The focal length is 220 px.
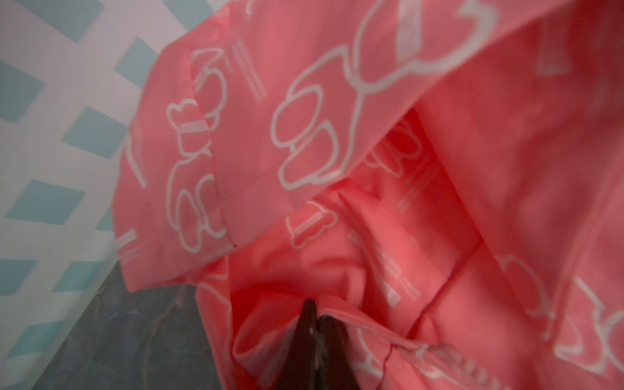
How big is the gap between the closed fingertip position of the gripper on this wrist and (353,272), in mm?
27

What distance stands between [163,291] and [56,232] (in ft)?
0.38

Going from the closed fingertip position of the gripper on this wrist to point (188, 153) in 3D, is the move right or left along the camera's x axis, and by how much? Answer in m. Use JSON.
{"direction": "left", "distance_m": 0.056}

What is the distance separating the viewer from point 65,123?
0.508ft

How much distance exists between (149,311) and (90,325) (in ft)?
0.18

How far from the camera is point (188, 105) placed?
104 millimetres

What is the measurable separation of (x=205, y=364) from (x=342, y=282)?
0.10 m

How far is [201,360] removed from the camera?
0.13 m

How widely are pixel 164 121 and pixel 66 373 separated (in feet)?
0.63

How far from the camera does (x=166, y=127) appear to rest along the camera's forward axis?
106 millimetres

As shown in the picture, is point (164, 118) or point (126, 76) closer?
point (164, 118)

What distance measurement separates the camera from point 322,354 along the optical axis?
0.07 m

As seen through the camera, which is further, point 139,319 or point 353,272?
point 139,319

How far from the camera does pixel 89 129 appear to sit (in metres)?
0.17

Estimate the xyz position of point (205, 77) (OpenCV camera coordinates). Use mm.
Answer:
(-52, -51, 105)

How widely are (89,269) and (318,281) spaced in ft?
0.80

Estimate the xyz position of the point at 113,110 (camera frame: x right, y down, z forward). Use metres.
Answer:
(-0.158, -0.059, 0.173)

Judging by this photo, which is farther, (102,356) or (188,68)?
(102,356)

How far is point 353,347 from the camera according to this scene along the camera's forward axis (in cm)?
8.6

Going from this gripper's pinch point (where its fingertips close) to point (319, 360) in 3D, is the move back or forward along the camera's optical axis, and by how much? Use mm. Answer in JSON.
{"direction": "back", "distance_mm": 26}

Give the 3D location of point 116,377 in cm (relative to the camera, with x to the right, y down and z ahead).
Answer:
(-13.0, 11.5, 14.3)

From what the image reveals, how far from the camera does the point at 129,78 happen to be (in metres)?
0.17

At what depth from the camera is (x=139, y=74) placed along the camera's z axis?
0.17m

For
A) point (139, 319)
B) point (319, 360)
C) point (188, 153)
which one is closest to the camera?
point (319, 360)

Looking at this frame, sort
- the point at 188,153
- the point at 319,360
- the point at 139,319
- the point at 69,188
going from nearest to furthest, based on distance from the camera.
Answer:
1. the point at 319,360
2. the point at 188,153
3. the point at 139,319
4. the point at 69,188

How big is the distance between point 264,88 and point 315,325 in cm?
8.5

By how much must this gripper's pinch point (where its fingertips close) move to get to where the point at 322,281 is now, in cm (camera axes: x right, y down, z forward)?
(0.5, -0.7, 1.5)
